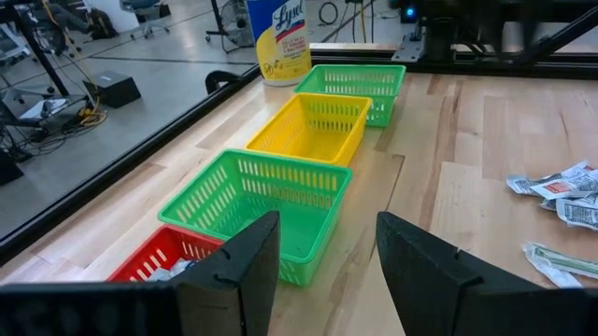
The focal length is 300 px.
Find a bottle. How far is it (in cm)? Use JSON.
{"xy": [277, 15], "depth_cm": 52.9}
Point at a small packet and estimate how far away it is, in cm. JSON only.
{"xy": [519, 182], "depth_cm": 31.7}
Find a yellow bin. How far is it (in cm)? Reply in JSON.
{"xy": [312, 132], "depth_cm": 45.0}
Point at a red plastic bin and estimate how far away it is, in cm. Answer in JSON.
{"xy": [175, 243], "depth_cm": 26.1}
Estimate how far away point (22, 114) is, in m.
2.69
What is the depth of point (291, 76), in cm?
59.9
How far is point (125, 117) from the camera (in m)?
2.66
